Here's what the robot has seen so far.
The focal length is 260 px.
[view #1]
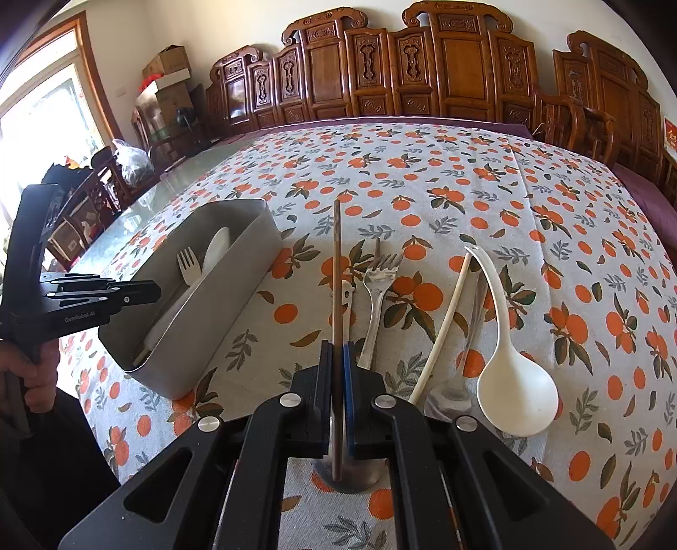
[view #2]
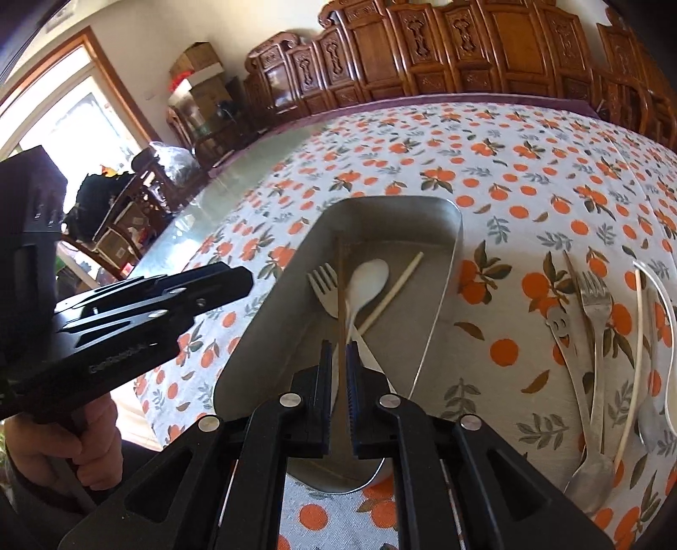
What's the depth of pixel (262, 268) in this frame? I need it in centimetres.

roughly 30.9 cm

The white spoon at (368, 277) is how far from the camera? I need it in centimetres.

roughly 21.1 cm

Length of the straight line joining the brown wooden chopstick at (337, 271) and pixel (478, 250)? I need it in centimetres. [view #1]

roughly 13.1 cm

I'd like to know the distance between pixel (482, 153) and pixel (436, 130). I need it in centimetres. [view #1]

roughly 16.2 cm

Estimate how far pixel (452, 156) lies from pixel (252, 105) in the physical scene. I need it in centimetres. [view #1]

roughly 156.3 cm

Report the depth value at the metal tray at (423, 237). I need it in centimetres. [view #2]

roughly 22.2 cm

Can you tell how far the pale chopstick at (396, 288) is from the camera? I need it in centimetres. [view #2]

roughly 20.9 cm

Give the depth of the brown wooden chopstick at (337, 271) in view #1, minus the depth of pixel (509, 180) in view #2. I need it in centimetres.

-8.3 cm

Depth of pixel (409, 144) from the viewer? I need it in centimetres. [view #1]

roughly 42.3 cm

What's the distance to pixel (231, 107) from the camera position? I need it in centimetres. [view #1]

roughly 141.7 cm

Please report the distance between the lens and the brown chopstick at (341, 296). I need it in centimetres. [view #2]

roughly 21.2 cm

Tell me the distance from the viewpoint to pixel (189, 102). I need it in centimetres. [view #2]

roughly 129.3 cm

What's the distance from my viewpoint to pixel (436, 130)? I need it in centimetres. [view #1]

roughly 47.5 cm

